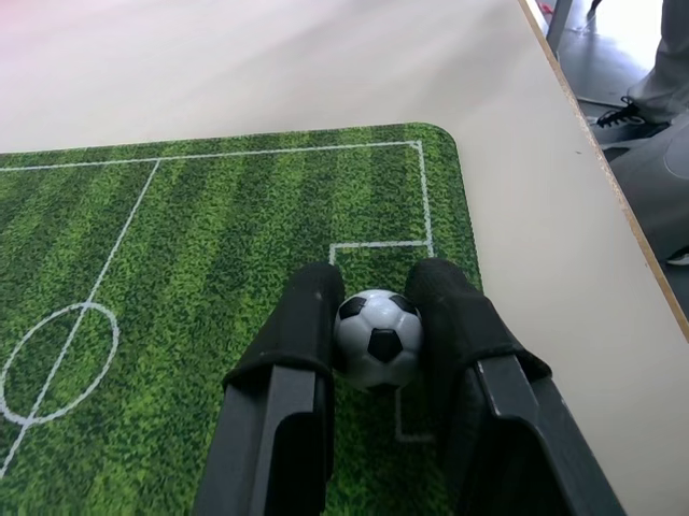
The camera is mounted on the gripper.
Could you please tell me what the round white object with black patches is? It is a small soccer ball.
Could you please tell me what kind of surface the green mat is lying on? The mat is lying on a pale, smooth tabletop.
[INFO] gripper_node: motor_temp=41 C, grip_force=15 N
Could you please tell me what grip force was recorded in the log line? The recorded grip force was 15 N.
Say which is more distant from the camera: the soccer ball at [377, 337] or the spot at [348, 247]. the spot at [348, 247]
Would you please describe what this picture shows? A gripper with two dark fingers holds a miniature soccer ball over a green mat printed like a football pitch, with part of a person visible beyond the table's edge.
